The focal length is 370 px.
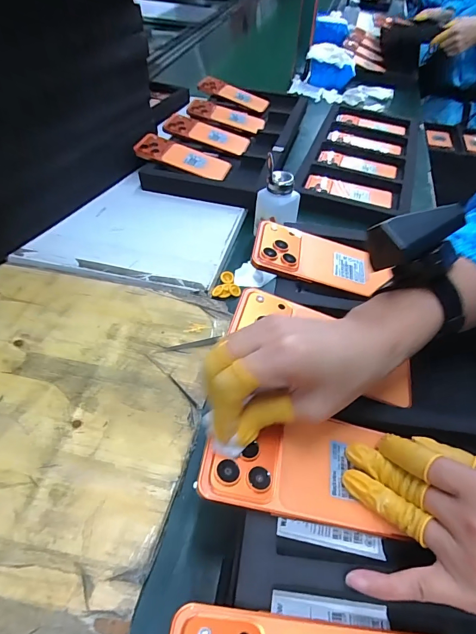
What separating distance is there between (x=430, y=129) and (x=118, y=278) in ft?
4.095

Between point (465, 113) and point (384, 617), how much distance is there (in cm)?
168.7

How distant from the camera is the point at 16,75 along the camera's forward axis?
0.512 meters

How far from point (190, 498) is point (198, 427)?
76mm

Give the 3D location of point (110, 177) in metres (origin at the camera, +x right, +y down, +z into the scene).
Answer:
(-0.229, -0.242, 0.714)

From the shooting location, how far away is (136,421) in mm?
397

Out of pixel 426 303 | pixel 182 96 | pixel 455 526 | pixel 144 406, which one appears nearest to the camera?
pixel 455 526

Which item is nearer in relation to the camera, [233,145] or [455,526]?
[455,526]

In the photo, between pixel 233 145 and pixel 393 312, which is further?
pixel 233 145

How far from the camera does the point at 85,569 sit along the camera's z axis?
293mm

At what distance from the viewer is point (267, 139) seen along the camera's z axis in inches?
32.90

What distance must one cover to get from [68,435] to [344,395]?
1.000 feet

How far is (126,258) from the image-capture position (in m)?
0.587

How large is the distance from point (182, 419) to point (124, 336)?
149 millimetres

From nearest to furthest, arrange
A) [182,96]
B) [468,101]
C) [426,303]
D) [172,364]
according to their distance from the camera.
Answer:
[426,303] → [172,364] → [182,96] → [468,101]

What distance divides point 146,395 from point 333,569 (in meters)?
0.283

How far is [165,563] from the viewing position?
300 mm

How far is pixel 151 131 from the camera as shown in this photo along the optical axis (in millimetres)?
768

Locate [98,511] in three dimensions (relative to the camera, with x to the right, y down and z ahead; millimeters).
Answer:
(-130, 185, 328)

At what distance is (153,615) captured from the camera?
273 millimetres

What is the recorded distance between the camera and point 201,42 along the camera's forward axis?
1.475m

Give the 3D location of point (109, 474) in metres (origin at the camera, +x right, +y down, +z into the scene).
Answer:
(-0.127, 0.160, 0.354)
